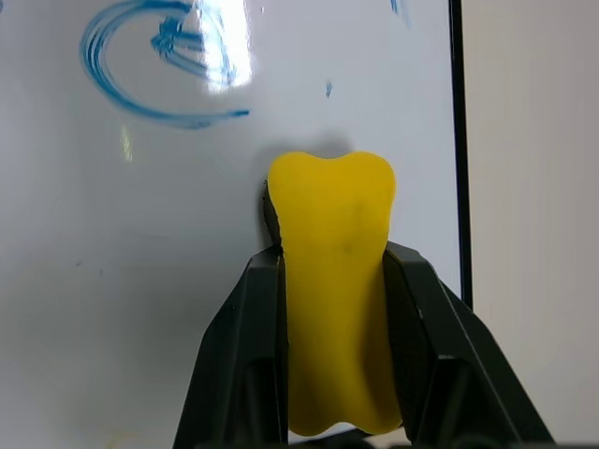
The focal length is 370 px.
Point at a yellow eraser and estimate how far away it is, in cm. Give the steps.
Location: (333, 281)
Edges: (331, 159), (337, 422)
Size in the image = sqrt((337 - 331)^2 + (422 - 159)^2) = 263 px
Physical size: about 5.9 cm
Distance from the camera = focal length * physical size / size in the image = 370 * 5.9 / 263 = 8.3 cm
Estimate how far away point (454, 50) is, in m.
0.108
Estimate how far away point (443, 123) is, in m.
0.110
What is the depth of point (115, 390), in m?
0.095
